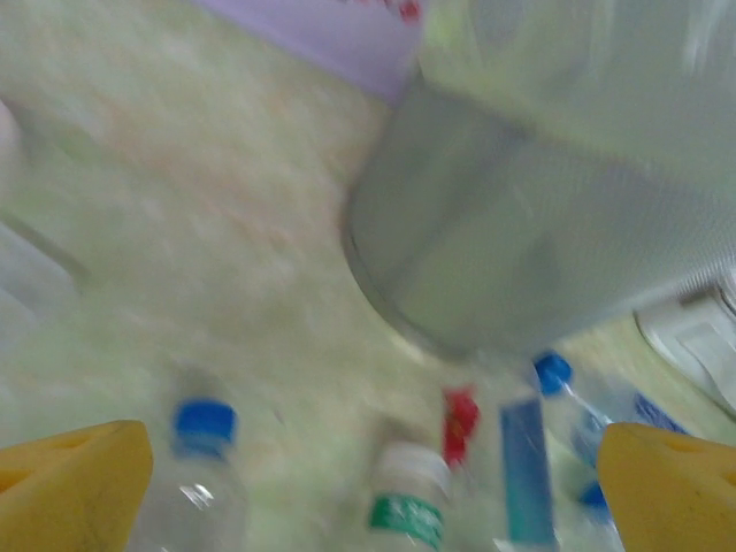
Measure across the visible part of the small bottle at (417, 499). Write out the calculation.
Physical size ≈ 3.8 cm
Endpoints: (375, 495), (445, 503)
Apparent size = √((445 - 375)² + (503 - 495)²) = 70 px
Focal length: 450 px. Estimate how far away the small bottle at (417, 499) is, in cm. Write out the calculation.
Distance from the camera = focal length · physical size / apparent size = 450 · 3.8 / 70 = 24.4 cm
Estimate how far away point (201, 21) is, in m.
0.423
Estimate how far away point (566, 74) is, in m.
0.147
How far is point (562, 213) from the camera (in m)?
0.205
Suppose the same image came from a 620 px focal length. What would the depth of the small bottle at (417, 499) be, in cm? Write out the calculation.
Distance from the camera = focal length · physical size / apparent size = 620 · 3.8 / 70 = 33.7 cm
